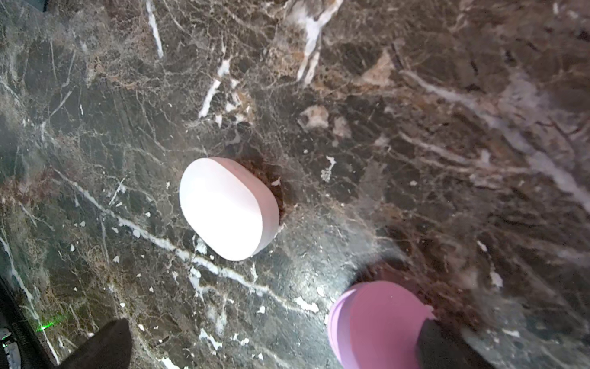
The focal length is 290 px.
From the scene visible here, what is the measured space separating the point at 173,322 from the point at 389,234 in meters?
0.165

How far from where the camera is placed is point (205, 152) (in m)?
0.184

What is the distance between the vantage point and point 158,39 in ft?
0.639

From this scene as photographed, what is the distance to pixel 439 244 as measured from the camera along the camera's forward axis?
13.3 centimetres

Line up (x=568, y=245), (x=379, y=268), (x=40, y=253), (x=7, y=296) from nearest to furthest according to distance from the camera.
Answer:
(x=568, y=245) < (x=379, y=268) < (x=40, y=253) < (x=7, y=296)

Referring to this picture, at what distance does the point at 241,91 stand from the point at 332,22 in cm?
6.2

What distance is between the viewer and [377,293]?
4.86 inches

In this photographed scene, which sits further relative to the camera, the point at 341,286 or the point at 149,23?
the point at 149,23

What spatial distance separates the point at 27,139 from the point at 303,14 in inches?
12.79

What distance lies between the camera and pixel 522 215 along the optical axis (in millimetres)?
120

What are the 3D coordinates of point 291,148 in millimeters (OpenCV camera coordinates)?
(-3, -19, 159)

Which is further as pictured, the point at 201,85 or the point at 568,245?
the point at 201,85

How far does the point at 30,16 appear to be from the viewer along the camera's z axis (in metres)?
0.269

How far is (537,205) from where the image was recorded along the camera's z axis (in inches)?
4.63

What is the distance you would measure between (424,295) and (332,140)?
7.7cm

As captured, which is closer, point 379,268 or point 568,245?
point 568,245

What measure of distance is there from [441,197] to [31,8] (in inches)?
15.61

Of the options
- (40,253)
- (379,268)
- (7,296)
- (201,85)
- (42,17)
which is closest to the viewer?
(379,268)

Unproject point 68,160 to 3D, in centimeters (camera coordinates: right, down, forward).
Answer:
(-21.4, -2.1, 25.7)

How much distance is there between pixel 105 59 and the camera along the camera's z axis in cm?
22.2

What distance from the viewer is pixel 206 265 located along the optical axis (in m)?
0.192

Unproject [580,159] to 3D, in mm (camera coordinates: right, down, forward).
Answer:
(100, -9, 111)

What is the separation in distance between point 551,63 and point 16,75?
445 millimetres
